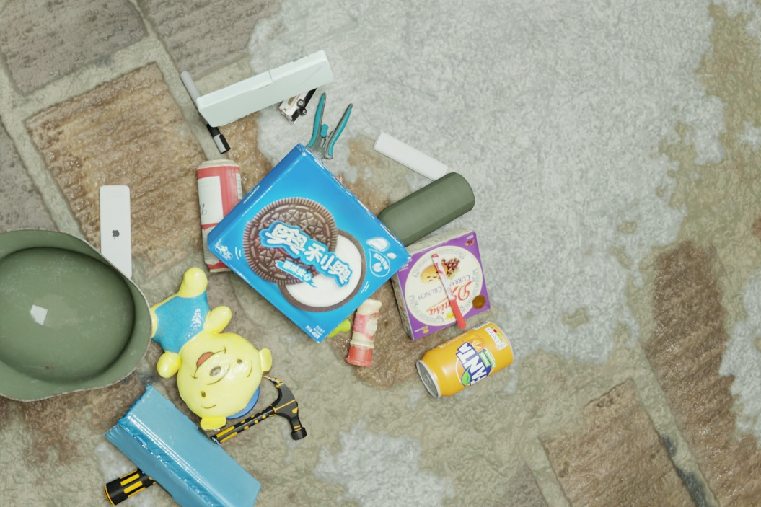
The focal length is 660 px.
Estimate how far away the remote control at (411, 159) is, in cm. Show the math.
Edges: (376, 139), (444, 175)
Real span parallel to the image plane ≈ 12.9 cm
Apparent span = √((444 - 376)² + (175 - 139)²) = 77 px
Depth = focal length · real span / apparent span = 660 · 12.9 / 77 = 110.6 cm
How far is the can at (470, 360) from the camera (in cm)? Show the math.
Edges: (422, 382), (506, 337)
Real span parallel to the image plane ≈ 15.5 cm
Apparent span = √((506 - 422)² + (382 - 337)²) = 95 px
Depth = focal length · real span / apparent span = 660 · 15.5 / 95 = 107.7 cm
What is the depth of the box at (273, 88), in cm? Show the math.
Edges: (201, 114), (330, 65)
Real span parallel to the image plane ≈ 20.5 cm
Apparent span = √((330 - 201)² + (114 - 65)²) = 138 px
Depth = focal length · real span / apparent span = 660 · 20.5 / 138 = 98.0 cm
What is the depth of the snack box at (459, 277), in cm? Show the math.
Edges: (395, 297), (482, 267)
Real span parallel to the image plane ≈ 14.8 cm
Apparent span = √((482 - 395)² + (297 - 267)²) = 92 px
Depth = focal length · real span / apparent span = 660 · 14.8 / 92 = 106.2 cm
